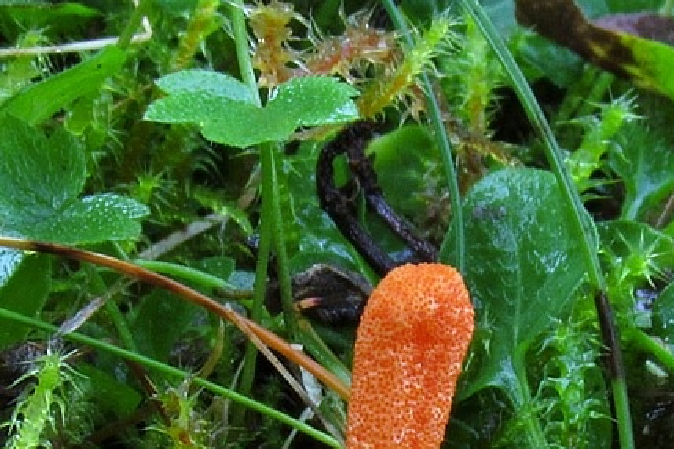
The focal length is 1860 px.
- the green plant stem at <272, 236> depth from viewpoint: 14 centimeters
